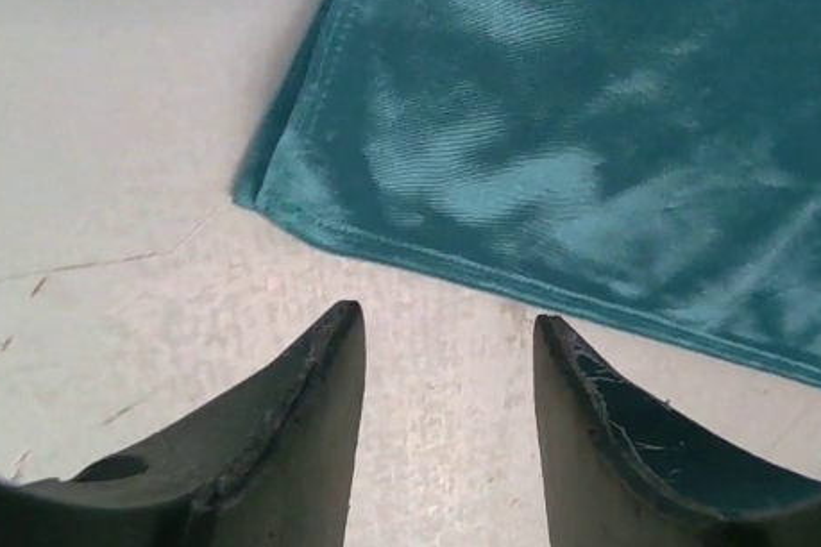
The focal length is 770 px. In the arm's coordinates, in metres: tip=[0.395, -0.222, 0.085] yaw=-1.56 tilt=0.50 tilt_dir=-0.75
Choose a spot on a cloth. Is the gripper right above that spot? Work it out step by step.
Cloth: at (746, 90)
Where the gripper would land: (355, 182)
Gap right in the picture ≈ 0.123 m
Gap up in the picture ≈ 0.011 m
Picture right, in the arm's axes = (cos(yaw), sin(yaw)) = (cos(-1.56), sin(-1.56)) = (0.011, -1.000)
Picture up, in the arm's axes = (-sin(yaw), cos(yaw)) = (1.000, 0.011)
Move = gap right · picture right + gap up · picture up = 0.123 · (0.011, -1.000) + 0.011 · (1.000, 0.011) = (0.012, -0.123) m
New position = tip + move = (0.395, -0.222) + (0.012, -0.123) = (0.407, -0.345) m
Distance to move = √(0.012² + (-0.123)²) = 0.124 m
Lined up (within 0.02 m)? 0.124 ≥ 0.02, so no
